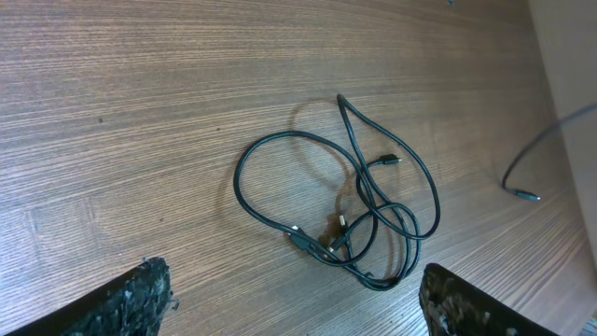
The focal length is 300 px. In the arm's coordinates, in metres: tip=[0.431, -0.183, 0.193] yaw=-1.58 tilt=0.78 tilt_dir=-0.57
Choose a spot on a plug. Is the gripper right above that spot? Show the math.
Plug: pixel (388, 159)
Spot straight below the gripper: (191, 241)
Error right in the image ~ 0.245 m
Error up in the image ~ 0.105 m
Image right, in the arm's axes = (cos(yaw), sin(yaw)) = (cos(-1.58), sin(-1.58)) = (-0.009, -1.000)
Image up, in the arm's axes = (-sin(yaw), cos(yaw)) = (1.000, -0.009)
Move = error right * image right + error up * image up = 0.245 * (-0.009, -1.000) + 0.105 * (1.000, -0.009) = (0.103, -0.246) m
Goal = tip + move = (0.431, -0.183) + (0.103, -0.246) = (0.534, -0.429) m
Length of the move = sqrt(0.103**2 + (-0.246)**2) = 0.267 m
Lined up (within 0.02 m)? 0.267 >= 0.02, so no
